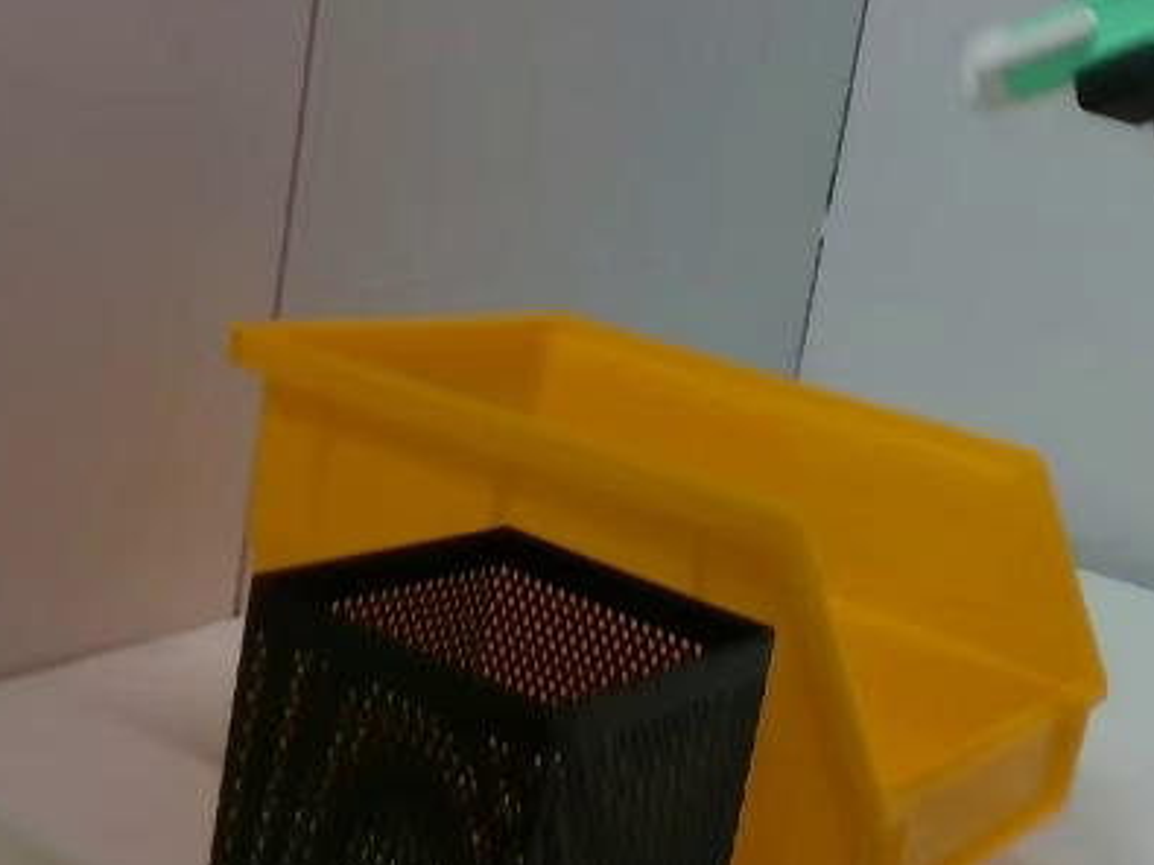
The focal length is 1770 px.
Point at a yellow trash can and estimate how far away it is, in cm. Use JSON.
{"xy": [892, 539], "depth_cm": 54.0}
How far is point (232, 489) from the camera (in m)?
0.60
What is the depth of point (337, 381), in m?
0.47
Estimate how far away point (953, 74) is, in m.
0.93
